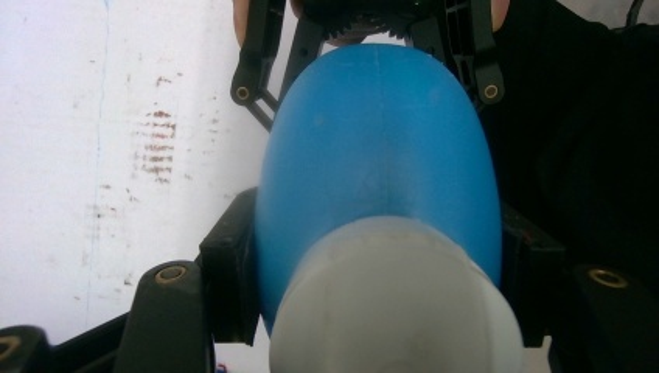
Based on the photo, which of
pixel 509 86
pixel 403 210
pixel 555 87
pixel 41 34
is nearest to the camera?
pixel 403 210

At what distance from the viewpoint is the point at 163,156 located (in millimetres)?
343

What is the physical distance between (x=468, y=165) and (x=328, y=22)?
87mm

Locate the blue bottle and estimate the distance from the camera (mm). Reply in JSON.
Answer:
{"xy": [373, 156], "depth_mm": 65}

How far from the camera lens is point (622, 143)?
34.8 cm

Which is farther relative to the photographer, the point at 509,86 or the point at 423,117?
the point at 509,86

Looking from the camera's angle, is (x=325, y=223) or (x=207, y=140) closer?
(x=325, y=223)

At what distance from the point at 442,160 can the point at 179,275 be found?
58mm

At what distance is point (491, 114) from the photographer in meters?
0.454

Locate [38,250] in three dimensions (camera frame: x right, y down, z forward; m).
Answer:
(-0.310, 0.068, 0.355)

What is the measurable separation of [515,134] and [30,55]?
1.814ft

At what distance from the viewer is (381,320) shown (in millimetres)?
49

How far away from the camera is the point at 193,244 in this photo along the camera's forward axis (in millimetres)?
352

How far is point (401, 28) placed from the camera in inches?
5.07

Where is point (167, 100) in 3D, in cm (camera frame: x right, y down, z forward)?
(-16.4, -8.7, 33.8)

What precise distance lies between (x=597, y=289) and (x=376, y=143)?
48 mm

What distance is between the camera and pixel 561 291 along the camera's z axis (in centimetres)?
6.8

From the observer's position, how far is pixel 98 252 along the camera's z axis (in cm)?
35.5

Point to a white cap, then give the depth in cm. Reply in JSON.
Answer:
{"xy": [389, 299], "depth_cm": 5.0}
